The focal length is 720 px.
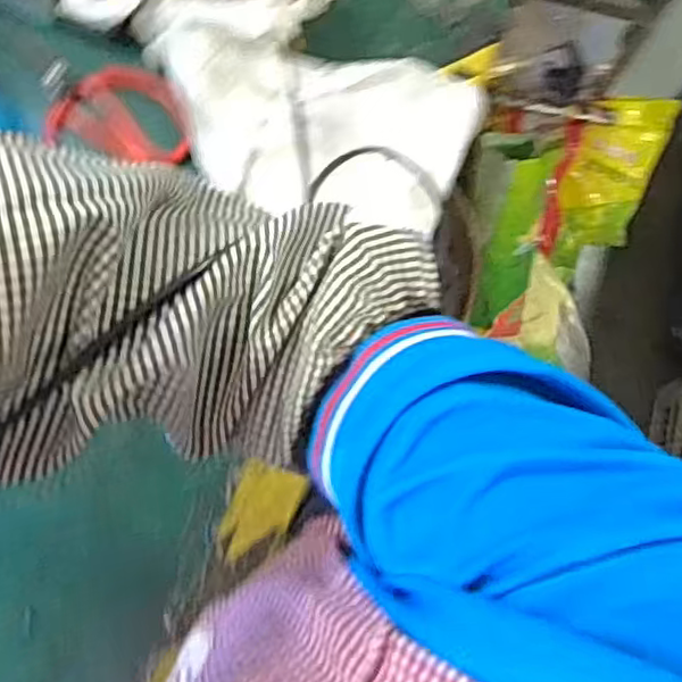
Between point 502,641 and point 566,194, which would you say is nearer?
point 502,641

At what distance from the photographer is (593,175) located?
1103 mm

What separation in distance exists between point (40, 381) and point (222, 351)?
6.7cm

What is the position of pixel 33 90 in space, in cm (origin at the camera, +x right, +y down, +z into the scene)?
(-23.8, -19.5, 54.7)

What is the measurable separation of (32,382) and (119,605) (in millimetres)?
293

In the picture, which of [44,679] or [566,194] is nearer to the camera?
[44,679]

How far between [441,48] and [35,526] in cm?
47.2

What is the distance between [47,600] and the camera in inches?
19.06

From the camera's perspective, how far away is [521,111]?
110.2 cm

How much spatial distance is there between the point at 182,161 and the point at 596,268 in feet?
3.020

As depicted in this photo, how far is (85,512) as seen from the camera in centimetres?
49.5

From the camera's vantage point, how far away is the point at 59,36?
1.804ft

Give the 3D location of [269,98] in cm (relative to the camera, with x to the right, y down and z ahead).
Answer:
(-5.4, -18.6, 54.2)

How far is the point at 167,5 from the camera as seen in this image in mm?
529

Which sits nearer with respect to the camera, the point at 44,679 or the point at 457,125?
the point at 44,679

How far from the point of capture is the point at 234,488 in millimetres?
499

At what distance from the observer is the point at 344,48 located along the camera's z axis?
1.943ft

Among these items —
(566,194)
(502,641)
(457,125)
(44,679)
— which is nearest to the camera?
(502,641)

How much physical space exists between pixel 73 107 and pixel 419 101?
268 millimetres

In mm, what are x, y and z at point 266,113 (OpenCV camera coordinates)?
(-57, -175, 542)

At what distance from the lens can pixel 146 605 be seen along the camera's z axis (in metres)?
0.482

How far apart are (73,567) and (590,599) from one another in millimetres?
394

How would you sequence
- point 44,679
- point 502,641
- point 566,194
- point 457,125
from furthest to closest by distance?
point 566,194 → point 457,125 → point 44,679 → point 502,641
